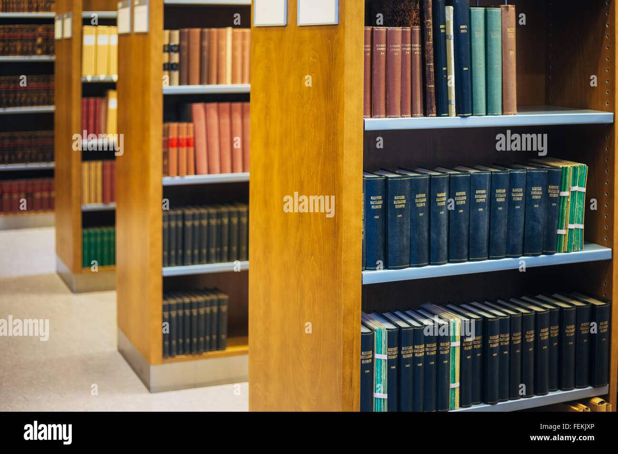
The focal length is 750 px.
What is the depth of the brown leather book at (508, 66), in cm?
221.3
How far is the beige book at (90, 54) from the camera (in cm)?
499.2
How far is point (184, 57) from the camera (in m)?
3.535
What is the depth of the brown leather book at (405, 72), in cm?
205.7
